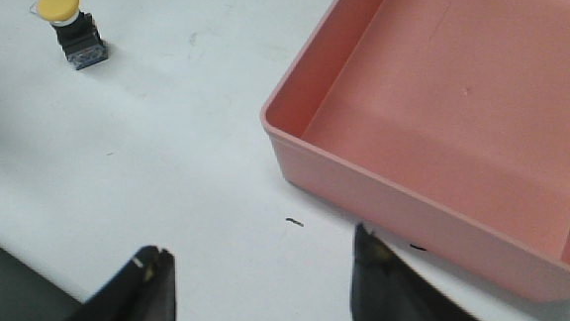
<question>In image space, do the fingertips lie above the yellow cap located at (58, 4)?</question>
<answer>No.</answer>
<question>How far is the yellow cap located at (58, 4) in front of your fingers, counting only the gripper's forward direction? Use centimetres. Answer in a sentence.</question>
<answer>Only counting the approach direction, the yellow cap located at (58, 4) is forward of the fingertip plane by 34.4 centimetres.</answer>
